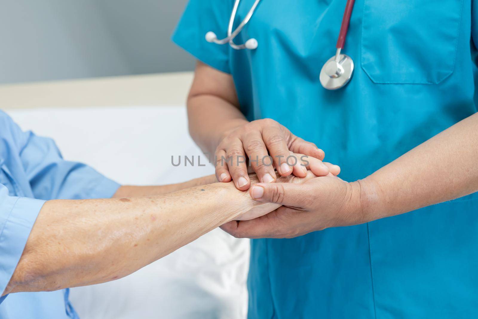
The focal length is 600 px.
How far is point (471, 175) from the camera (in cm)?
63.1
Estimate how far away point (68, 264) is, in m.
0.57
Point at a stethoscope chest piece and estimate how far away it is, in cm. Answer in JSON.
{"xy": [336, 71], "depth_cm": 68.5}
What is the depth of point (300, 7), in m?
0.74
